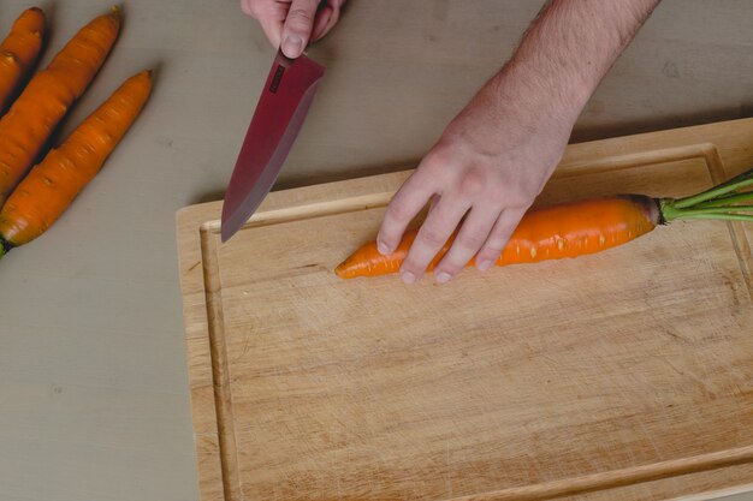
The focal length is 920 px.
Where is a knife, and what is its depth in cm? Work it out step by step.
Pixel: (268, 137)
Opposite edges: (223, 240), (304, 55)
Apparent size = √((304 − 223)² + (240 − 55)²) = 202 px
Physical size ≈ 15.5 cm
Distance = focal length × physical size ÷ apparent size = 920 × 15.5 ÷ 202 = 70.6 cm
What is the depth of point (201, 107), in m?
0.83
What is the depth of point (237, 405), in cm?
70.4
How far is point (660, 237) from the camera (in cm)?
74.0
